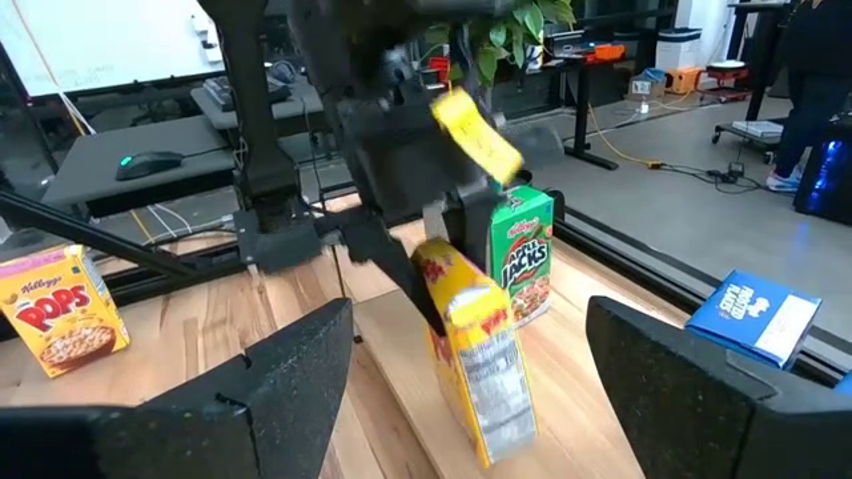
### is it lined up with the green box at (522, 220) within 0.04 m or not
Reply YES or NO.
NO

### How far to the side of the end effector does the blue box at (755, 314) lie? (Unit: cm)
Around 15.2 cm to the right.

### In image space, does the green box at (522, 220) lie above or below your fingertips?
In the frame, the green box at (522, 220) is above the fingertips.

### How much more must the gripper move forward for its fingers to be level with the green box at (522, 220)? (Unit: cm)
I'd say 24.7 cm.

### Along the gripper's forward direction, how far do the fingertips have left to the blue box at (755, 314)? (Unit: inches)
The blue box at (755, 314): 3.9 in.

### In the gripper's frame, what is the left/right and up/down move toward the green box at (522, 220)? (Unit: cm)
The gripper should go 5.8 cm to the right and 5.5 cm down.

